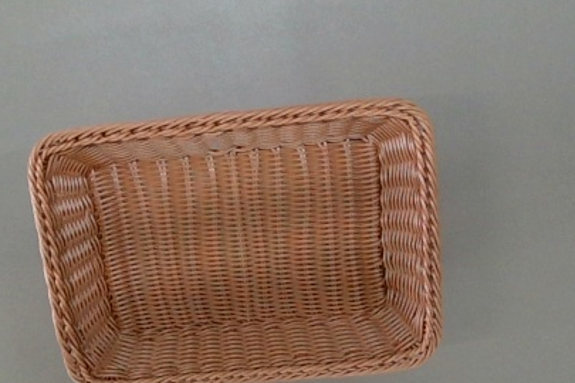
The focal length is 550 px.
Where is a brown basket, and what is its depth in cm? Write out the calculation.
Position in the image: (232, 124)
Edge pixels: (43, 267), (437, 230)
Span in pixels = √((437 − 43)² + (267 − 230)²) = 396 px
True span ≈ 34.1 cm
Depth = focal length × true span ÷ span in pixels = 550 × 34.1 ÷ 396 = 47.4 cm
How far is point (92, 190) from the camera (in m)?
0.524
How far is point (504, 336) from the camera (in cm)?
54.8
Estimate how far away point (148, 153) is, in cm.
50.2
